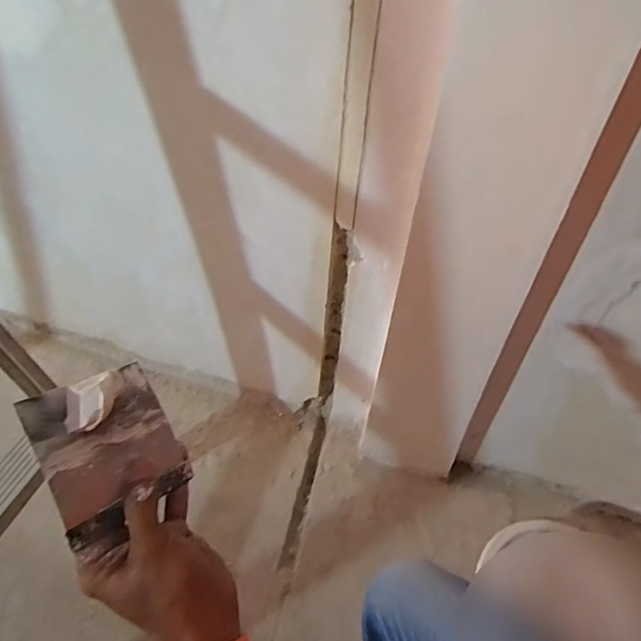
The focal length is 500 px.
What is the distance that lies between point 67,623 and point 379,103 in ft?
3.32

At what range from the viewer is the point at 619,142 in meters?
0.54

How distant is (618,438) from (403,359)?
0.38 metres

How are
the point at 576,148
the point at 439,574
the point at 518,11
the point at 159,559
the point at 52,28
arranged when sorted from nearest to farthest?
the point at 159,559, the point at 518,11, the point at 576,148, the point at 439,574, the point at 52,28

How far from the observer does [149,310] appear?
3.585 ft

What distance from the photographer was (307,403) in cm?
111.0

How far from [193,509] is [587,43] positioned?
96.1cm

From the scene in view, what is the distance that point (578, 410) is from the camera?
830 millimetres

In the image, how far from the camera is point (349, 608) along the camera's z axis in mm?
879

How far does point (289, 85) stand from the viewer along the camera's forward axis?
0.63 meters

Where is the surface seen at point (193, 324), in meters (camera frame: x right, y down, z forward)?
(-0.278, 0.009, 1.090)

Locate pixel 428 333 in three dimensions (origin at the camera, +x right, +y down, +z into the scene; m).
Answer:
(0.164, 0.020, 0.769)

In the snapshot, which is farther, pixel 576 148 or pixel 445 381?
pixel 445 381

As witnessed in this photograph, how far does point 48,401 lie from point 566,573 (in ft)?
3.15

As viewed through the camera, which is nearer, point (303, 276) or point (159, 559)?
point (159, 559)

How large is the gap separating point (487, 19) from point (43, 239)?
35.38 inches

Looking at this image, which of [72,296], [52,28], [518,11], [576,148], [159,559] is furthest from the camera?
[72,296]

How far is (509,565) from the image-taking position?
3.001ft

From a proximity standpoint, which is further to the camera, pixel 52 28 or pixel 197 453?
pixel 197 453

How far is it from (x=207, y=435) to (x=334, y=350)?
393 millimetres

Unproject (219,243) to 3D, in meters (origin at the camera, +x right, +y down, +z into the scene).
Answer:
(-0.175, -0.135, 0.864)

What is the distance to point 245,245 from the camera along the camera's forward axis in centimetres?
84.7

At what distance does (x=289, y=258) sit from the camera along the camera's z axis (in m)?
0.84
